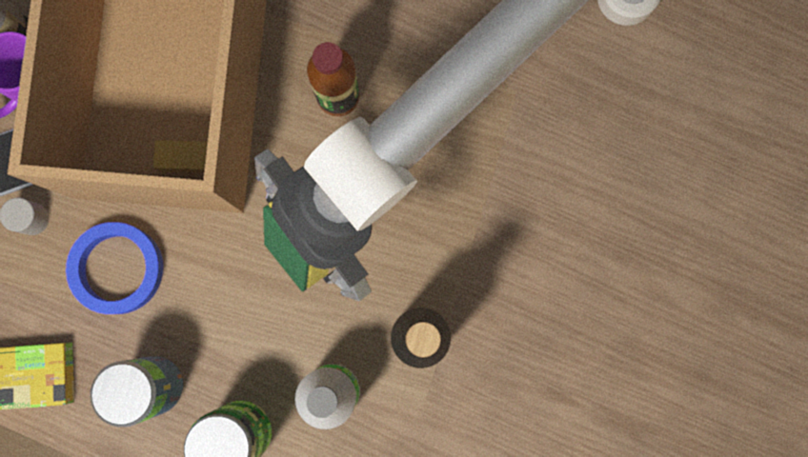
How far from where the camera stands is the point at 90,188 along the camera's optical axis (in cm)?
91.9

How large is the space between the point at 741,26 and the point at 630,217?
26.7cm

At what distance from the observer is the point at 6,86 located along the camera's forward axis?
1.007 m

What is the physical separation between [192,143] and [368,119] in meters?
0.203

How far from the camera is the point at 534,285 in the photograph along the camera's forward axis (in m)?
1.027

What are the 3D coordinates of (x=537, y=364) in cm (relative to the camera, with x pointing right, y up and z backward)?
(15.3, -15.5, -101.8)

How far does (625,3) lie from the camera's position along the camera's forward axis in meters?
1.026

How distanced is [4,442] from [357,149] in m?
1.423

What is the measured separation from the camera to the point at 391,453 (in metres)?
1.007

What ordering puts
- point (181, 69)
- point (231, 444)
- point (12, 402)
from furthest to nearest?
1. point (181, 69)
2. point (12, 402)
3. point (231, 444)

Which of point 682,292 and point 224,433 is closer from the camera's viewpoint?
point 224,433

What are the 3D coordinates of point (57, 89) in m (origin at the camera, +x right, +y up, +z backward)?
(-0.365, 0.146, -0.942)

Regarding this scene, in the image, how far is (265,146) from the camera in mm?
1042

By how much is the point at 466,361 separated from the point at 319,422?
201 mm

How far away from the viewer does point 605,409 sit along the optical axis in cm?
101.3

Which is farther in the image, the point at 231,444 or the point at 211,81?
the point at 211,81

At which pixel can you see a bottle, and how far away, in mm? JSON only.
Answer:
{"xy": [333, 79], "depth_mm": 919}

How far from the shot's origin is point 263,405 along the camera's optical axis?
1012 millimetres
